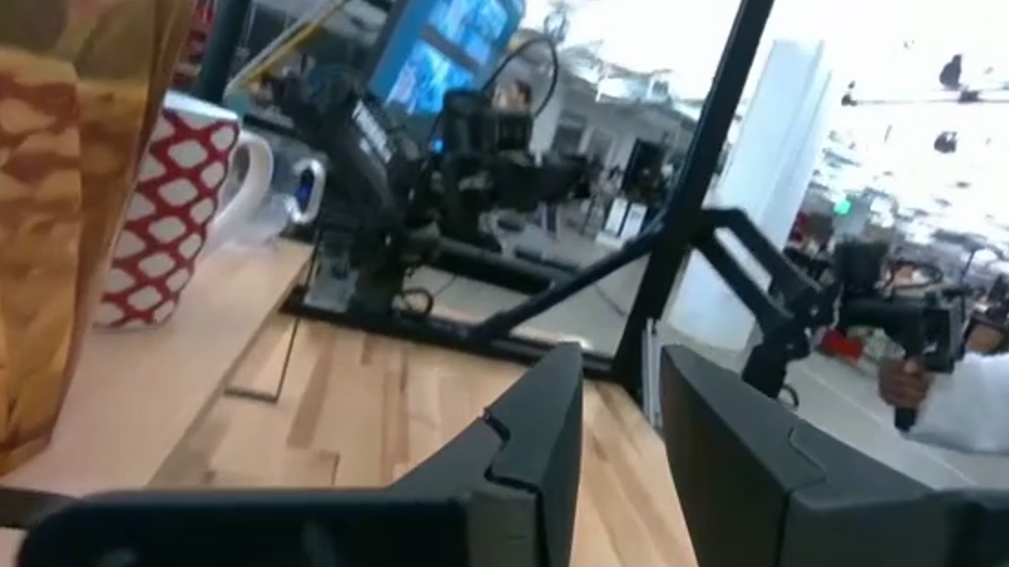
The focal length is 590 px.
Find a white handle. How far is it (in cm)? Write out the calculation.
Pixel: (238, 212)
Endpoints: (230, 238), (260, 137)
Span in the image = √((260 − 230)² + (238 − 137)²) = 105 px
Real span ≈ 6.1 cm
Depth = focal length × real span / span in the image = 590 × 6.1 / 105 = 34.3 cm
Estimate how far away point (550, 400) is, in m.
0.08
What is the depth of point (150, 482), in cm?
19.5
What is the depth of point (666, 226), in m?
0.81
